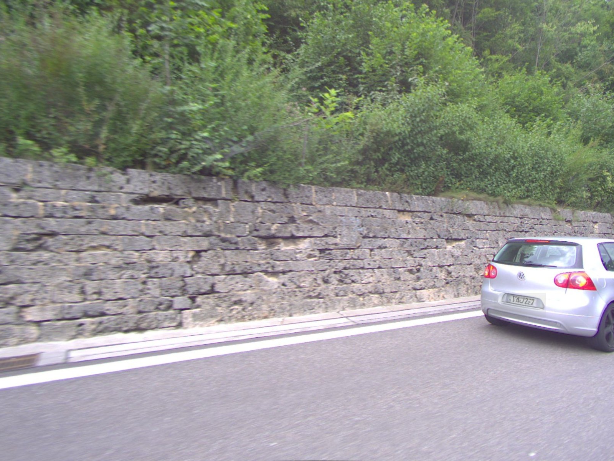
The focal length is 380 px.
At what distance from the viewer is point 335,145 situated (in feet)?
25.8

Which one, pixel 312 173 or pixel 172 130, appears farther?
pixel 312 173

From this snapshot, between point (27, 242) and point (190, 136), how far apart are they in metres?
2.64

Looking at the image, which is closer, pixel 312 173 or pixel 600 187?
pixel 312 173

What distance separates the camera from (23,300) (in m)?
4.68

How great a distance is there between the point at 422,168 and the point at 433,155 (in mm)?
368

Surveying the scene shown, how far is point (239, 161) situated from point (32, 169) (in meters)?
3.09

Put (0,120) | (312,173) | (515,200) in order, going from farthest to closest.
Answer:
(515,200)
(312,173)
(0,120)

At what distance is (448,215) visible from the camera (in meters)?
8.81

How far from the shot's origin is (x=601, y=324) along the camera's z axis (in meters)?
4.64

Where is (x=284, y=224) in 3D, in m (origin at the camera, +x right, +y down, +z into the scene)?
(-0.39, -0.09, 6.64)

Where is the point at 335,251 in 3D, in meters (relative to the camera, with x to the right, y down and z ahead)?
(0.54, 0.38, 7.00)

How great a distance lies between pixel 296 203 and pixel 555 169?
940 centimetres

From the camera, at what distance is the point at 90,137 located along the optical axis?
575cm

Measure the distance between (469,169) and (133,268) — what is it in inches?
316

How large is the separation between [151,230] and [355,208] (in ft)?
12.3

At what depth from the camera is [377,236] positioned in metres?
7.62

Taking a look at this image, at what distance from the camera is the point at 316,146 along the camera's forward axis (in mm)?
7501

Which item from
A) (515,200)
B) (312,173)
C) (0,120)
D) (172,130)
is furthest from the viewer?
(515,200)

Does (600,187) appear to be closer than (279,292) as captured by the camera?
No

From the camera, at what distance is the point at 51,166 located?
5227mm

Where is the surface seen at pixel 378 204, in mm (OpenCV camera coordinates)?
(1521, -520, 7933)

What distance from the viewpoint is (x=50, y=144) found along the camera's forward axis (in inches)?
215
